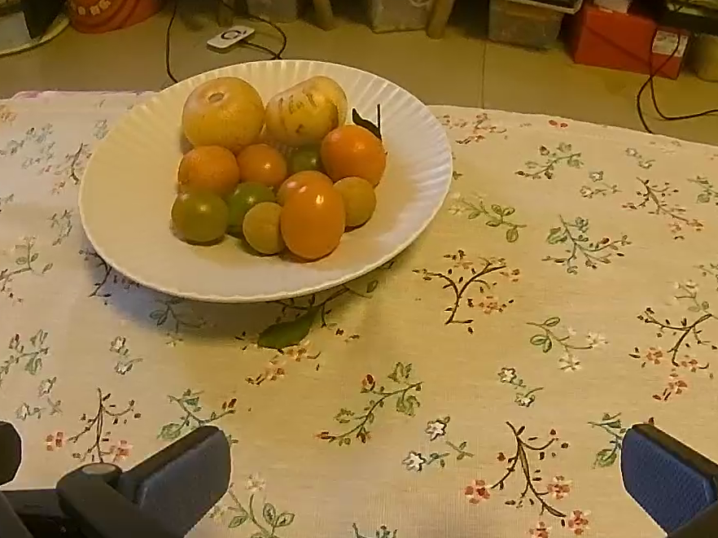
1. Would the orange fruit @ 351,150 make it through a 0.9 inches-wide passage?
Nope
2. what is distance between the small yellow fruit @ 225,110 and the white plate @ 125,202
My estimate is 3.1 inches.
3. Give an estimate of the distance between the green leaf @ 283,334 and the orange fruit @ 351,150.
4.2 inches or so.
